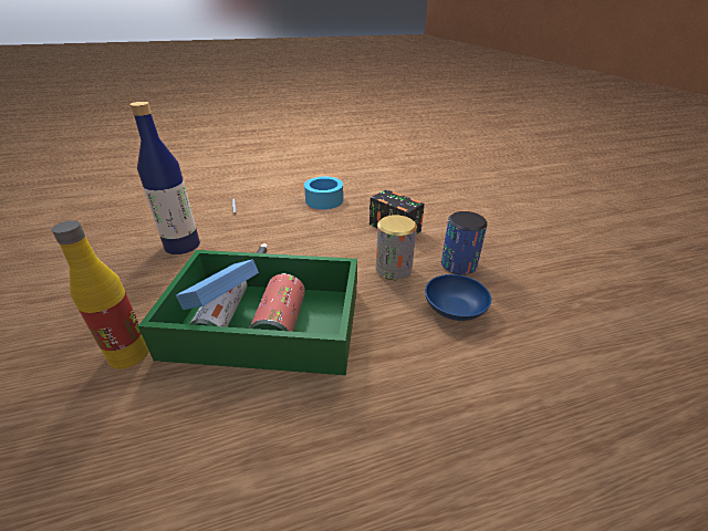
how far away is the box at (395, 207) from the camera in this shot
The camera is 85.9 centimetres from the box at (395, 207).
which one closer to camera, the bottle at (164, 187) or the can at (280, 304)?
The can, it seems.
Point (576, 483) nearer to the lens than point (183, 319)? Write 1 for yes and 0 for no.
1
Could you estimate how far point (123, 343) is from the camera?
It's 56.2 centimetres away.
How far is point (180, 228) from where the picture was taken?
Maybe 80.6 centimetres.
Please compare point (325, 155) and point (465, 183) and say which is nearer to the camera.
That would be point (465, 183).
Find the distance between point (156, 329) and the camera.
I'd say 55.3 centimetres.
